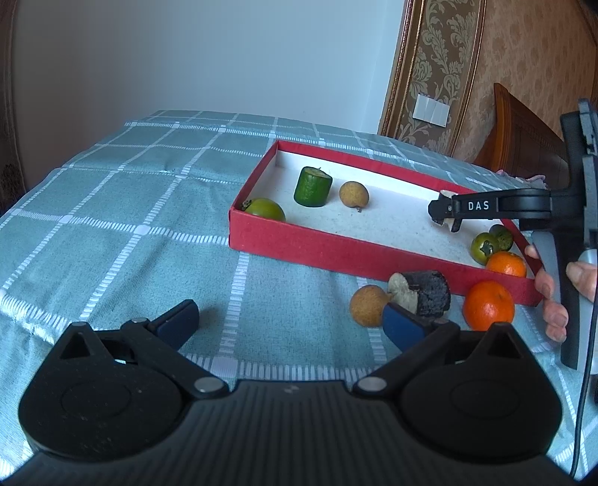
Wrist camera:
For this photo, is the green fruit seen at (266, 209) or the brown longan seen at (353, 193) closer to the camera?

The green fruit

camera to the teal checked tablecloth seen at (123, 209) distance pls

22.7 centimetres

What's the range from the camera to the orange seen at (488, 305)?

15.7 centimetres

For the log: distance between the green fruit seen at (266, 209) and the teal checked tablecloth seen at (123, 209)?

14.2 centimetres

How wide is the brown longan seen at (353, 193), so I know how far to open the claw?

3.2 centimetres

